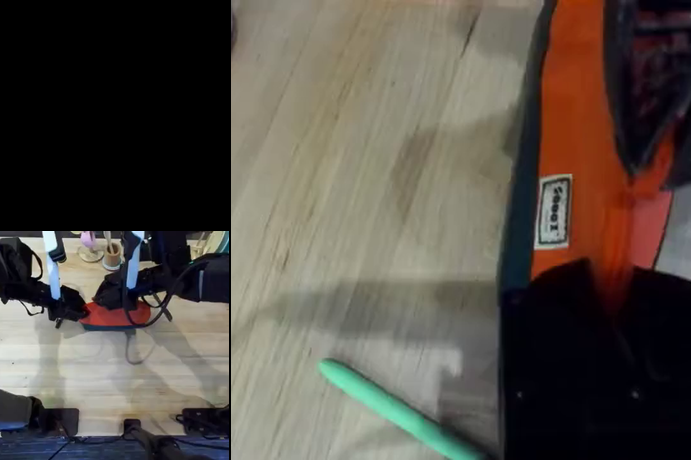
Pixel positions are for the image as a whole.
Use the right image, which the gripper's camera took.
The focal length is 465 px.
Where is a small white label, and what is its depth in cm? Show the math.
Position in the image: (555, 211)
Edges: (550, 248), (555, 175)
Size in pixels = √((555 − 550)² + (248 − 175)²) = 73 px
Real size ≈ 3.2 cm
Depth = focal length × real size / size in pixels = 465 × 3.2 / 73 = 20.4 cm
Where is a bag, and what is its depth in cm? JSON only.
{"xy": [579, 166], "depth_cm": 19.8}
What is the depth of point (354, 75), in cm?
27.8
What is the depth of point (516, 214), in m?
0.26
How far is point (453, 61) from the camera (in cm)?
28.6
